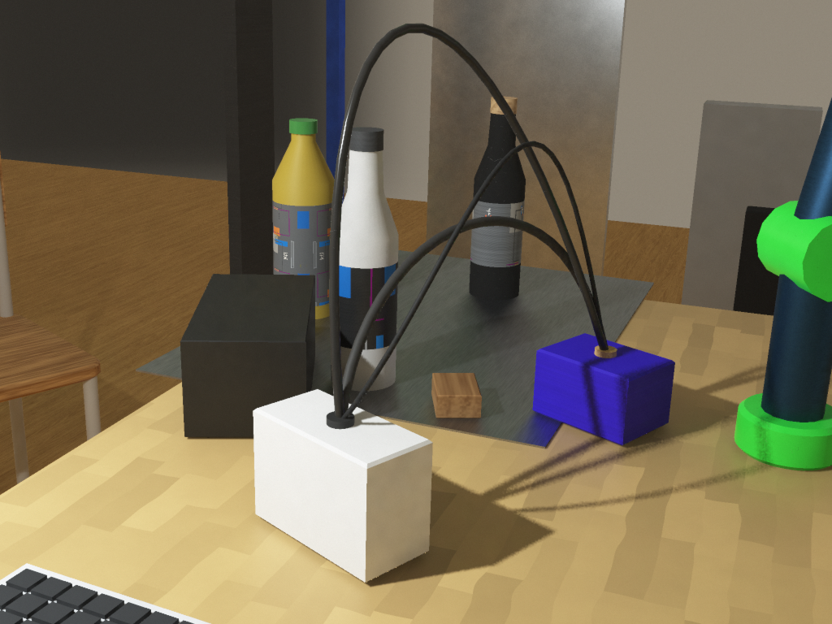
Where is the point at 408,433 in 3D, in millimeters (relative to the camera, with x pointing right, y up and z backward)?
(-5, -77, -649)

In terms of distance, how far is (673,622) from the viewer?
1.979 feet

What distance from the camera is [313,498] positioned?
0.650 metres

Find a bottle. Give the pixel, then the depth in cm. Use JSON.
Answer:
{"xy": [367, 259], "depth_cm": 88.8}

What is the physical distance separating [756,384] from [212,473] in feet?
1.707

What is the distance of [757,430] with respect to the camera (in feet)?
2.643

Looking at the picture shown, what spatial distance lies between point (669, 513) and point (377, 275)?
32.2 centimetres

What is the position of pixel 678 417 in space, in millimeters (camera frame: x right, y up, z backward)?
(229, -92, -894)

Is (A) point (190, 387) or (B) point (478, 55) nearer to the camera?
(A) point (190, 387)

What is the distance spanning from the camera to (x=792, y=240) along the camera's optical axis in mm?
764

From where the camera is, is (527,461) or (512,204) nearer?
(527,461)

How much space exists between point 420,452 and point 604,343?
277 millimetres

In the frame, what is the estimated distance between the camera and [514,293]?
3.980ft

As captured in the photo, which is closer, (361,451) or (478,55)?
(361,451)

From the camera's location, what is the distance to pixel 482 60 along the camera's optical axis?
3.077m

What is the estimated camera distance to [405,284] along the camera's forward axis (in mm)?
1255

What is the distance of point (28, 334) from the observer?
2.133 metres

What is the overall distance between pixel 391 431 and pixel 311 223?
47.2 cm
